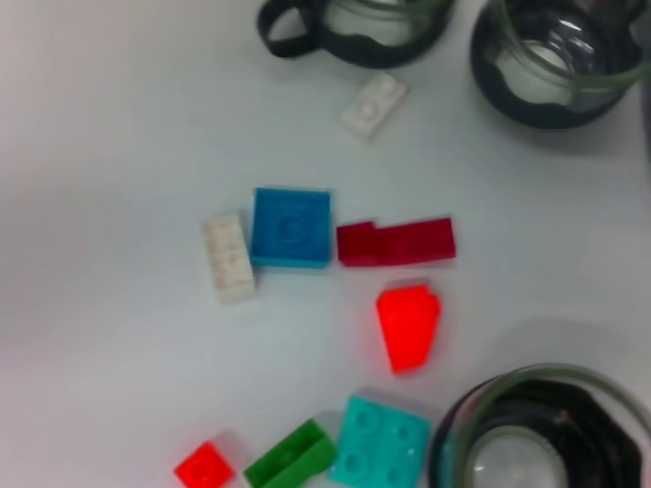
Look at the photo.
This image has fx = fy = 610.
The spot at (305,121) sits 0.293 meters from the camera.
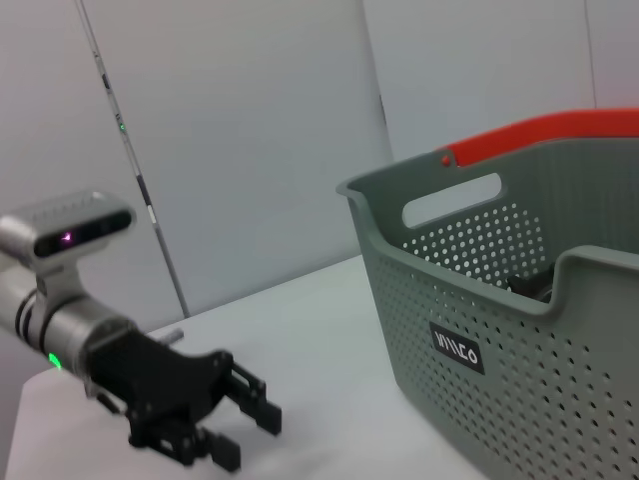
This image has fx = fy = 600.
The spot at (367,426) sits 0.525 meters from the camera.
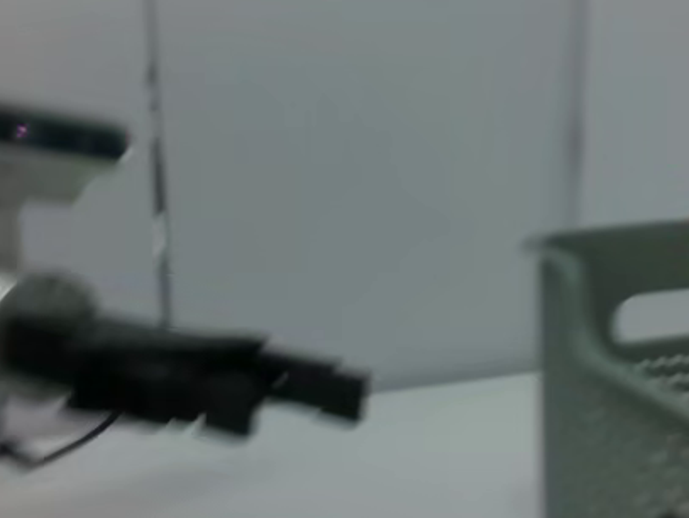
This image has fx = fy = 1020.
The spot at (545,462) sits 0.495 meters from the camera.
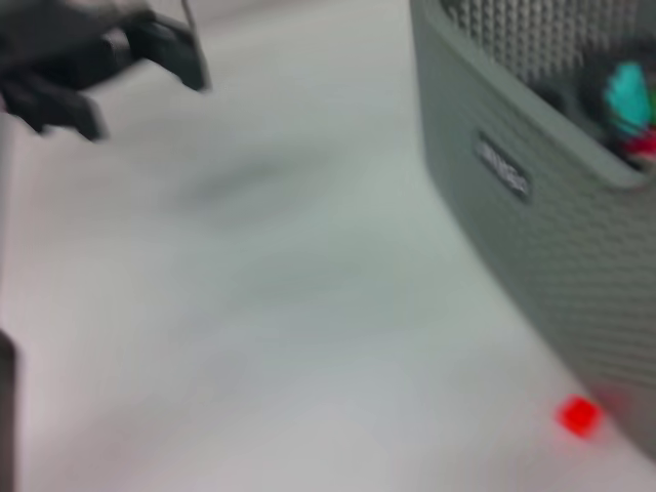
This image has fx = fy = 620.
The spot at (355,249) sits 0.462 meters from the camera.
